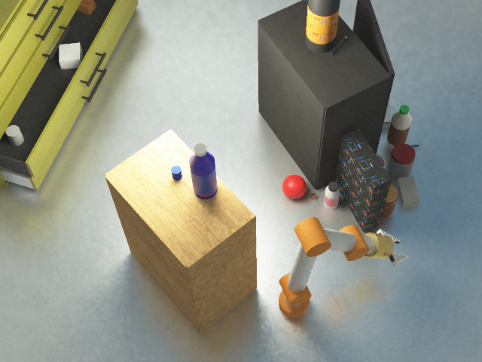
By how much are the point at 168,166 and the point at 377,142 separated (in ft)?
2.61

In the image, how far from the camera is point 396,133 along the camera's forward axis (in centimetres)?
257.9

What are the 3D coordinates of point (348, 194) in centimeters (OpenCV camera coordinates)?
(34.3, 4.5, 249.3)

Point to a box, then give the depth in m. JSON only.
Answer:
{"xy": [361, 179], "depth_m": 2.321}

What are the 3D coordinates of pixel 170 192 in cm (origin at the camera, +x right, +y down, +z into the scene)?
(-18.4, 3.1, 203.8)

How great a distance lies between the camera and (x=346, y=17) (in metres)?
2.95

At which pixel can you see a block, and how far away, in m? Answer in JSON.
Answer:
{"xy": [407, 192], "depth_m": 2.524}

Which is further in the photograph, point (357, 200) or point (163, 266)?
point (357, 200)

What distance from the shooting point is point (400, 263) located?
2.43 m

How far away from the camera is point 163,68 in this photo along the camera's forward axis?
2851 mm

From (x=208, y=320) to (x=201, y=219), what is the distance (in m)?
0.44

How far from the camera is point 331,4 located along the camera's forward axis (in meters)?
2.11

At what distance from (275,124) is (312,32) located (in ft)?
1.59

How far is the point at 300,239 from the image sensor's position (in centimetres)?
200.1

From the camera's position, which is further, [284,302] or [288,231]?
[288,231]

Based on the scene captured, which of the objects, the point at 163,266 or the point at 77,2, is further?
the point at 77,2

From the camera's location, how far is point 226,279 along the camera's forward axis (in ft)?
7.11

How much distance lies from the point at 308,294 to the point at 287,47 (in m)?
0.72

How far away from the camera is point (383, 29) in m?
2.92
